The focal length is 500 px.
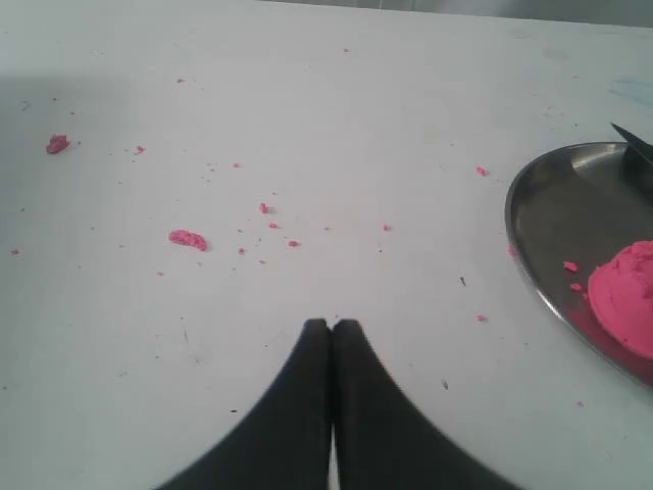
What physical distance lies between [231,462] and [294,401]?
0.018m

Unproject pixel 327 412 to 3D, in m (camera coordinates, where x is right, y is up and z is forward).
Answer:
(0.000, -0.031, 0.083)

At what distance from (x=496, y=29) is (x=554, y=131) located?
0.266 m

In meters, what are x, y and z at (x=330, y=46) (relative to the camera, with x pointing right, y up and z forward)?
(0.006, 0.198, 0.570)

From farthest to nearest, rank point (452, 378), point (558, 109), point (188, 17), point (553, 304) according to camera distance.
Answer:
point (188, 17)
point (558, 109)
point (553, 304)
point (452, 378)

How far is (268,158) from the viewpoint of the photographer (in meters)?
0.385

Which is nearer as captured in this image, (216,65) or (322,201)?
(322,201)

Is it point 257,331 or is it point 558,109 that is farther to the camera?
point 558,109

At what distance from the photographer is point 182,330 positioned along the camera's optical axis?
260mm

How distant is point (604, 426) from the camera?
0.790 ft

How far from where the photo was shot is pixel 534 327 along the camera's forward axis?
28.3 centimetres

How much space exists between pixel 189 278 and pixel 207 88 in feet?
0.776

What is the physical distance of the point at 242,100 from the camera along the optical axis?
1.484 ft

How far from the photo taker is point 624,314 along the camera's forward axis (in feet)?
0.904

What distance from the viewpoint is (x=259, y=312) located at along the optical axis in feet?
0.894

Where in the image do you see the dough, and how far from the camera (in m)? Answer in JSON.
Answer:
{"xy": [626, 297], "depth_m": 0.275}

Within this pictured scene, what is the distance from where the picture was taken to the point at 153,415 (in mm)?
225

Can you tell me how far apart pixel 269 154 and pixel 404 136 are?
0.120 m
